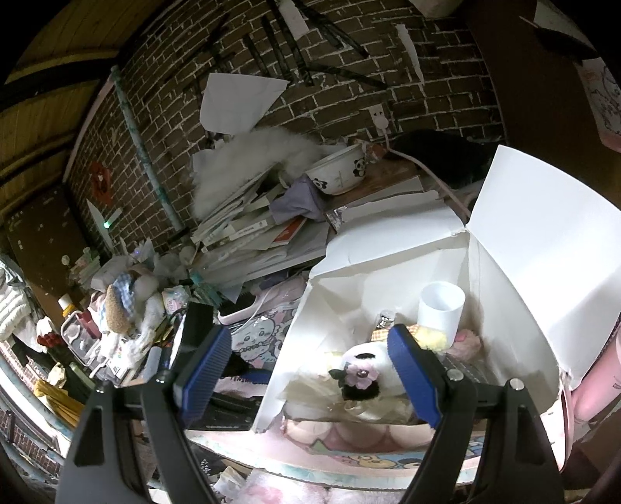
The depth at the point at x=204, y=353 is 85 mm.
Between the point at x=473, y=244 and the point at x=204, y=353, the distance is 192 mm.
A straight line from the point at x=119, y=238 to the point at x=479, y=160 would be 1692 mm long.
